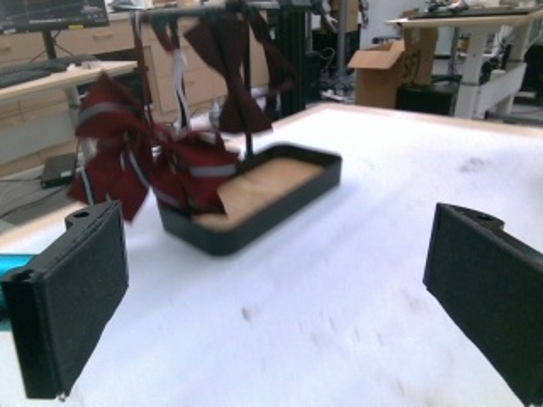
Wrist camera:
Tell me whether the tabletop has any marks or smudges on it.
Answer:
Yes, there are several faint marks on the tabletop.
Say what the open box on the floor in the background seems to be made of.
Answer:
It seems to be made of brown cardboard.
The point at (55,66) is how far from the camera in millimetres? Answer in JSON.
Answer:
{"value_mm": 1446}
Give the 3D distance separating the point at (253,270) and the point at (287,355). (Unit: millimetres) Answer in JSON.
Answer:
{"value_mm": 86}
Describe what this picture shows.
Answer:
Seen between two black gripper fingers, dark red bows with grey stripes hang from a stand with a shallow black-rimmed tray on a white tabletop, with desks and equipment in the background.
